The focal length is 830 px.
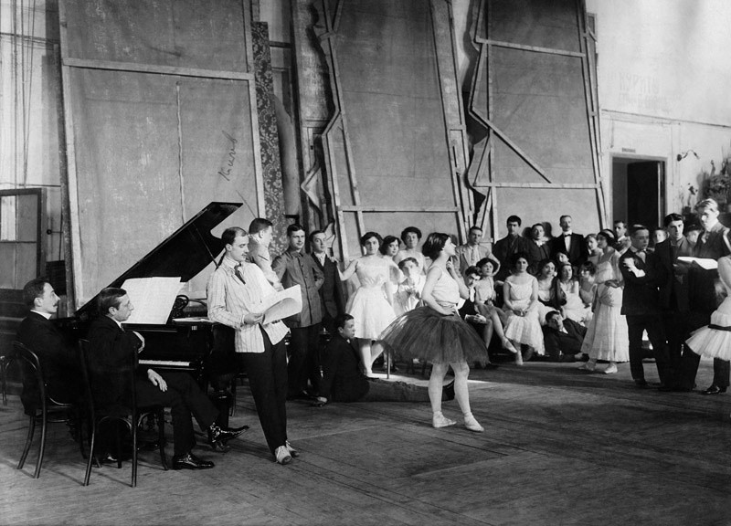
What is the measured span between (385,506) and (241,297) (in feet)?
4.83

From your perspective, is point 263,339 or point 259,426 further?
point 259,426

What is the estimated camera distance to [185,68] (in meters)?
8.77

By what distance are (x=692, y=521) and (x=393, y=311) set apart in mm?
4427

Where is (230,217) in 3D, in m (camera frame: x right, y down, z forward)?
(-1.43, -0.48, 8.77)

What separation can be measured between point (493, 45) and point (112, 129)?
5.46 m

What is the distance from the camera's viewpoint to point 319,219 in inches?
380

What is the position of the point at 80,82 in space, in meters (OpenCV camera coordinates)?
(-2.80, -1.77, 8.13)

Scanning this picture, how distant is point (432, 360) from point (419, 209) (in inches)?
196

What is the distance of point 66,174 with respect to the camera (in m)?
7.97

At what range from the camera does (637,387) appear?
7398 mm

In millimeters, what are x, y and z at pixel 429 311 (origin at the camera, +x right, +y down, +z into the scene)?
(442, 335, 5676)

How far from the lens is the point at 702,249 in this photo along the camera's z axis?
684cm

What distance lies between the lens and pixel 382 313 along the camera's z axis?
7770 millimetres

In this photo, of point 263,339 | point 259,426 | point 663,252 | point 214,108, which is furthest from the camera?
point 214,108

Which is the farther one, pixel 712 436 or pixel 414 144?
pixel 414 144

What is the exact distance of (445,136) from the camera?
1062 centimetres

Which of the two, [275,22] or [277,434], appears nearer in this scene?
[277,434]

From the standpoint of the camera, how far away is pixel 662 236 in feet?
31.1

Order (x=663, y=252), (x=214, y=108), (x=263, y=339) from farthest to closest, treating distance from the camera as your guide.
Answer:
(x=214, y=108), (x=663, y=252), (x=263, y=339)

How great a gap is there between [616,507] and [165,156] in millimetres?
6053

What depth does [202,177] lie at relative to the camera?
8.67 metres

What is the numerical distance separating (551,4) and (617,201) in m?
4.99
